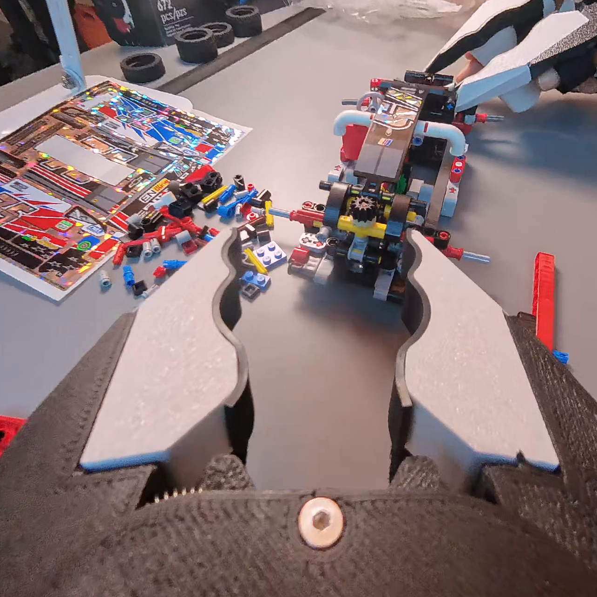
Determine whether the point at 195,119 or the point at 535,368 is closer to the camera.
The point at 535,368, by the look of it.

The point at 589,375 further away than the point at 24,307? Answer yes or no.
No

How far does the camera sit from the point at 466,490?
It's about 6.7cm away.

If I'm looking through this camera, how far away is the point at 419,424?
Depth: 7.1cm.

